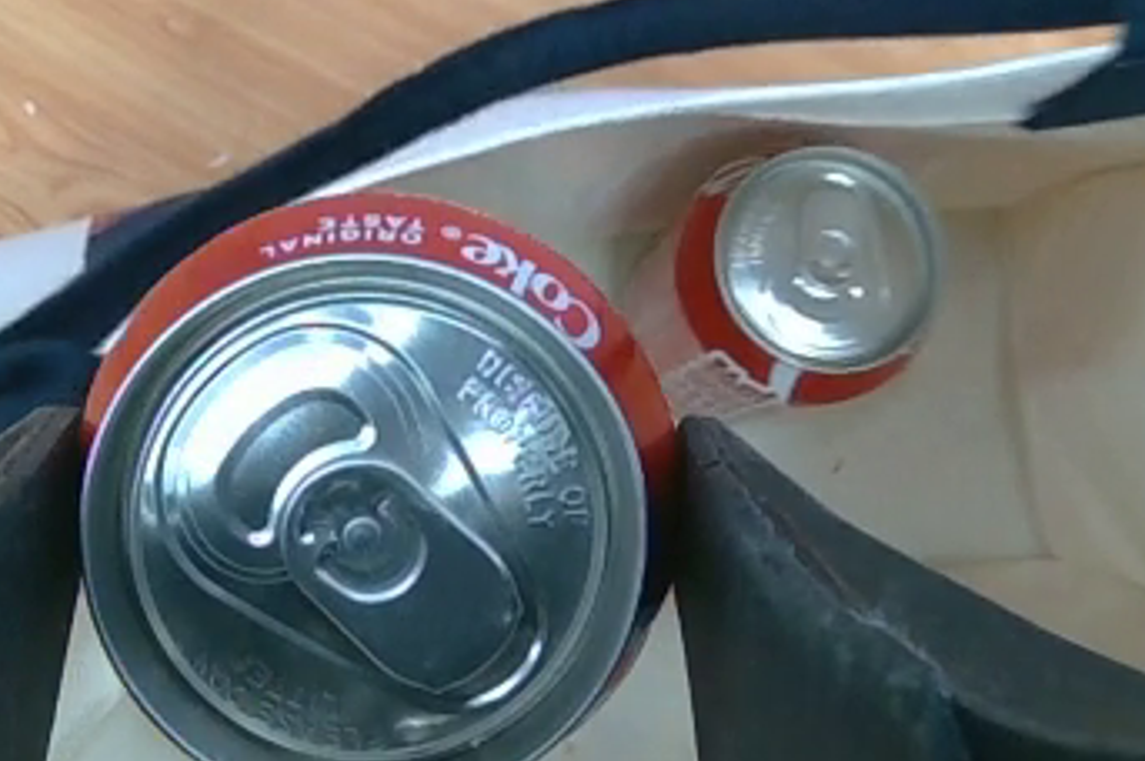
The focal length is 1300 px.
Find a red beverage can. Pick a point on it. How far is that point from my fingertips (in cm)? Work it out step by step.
Where the fingertips would meet: at (381, 449), depth ≈ 14.9 cm
Red beverage can: at (385, 438), depth ≈ 12.7 cm
Forward = object depth - fingertip depth = 12.7 - 14.9 = -2.2 cm
Right of the fingertips ≈ 0.1 cm
Down from the fingertips ≈ -0.4 cm
Straight-line distance = sqrt(forward^2 + right^2 + down^2) = sqrt((-2.2)^2 + 0.1^2 + (-0.4)^2) = 2.2 cm
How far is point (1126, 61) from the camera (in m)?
0.195
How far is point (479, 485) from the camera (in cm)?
12.8
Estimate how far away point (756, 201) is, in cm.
30.7
